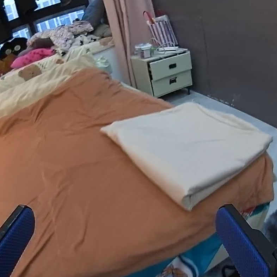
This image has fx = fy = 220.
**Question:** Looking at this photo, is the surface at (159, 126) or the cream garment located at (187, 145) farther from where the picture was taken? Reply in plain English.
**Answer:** The surface at (159, 126), it's more distant.

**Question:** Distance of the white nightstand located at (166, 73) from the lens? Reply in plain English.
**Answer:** About 168.9 cm.

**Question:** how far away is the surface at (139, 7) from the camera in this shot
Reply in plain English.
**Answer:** Around 166.4 cm.

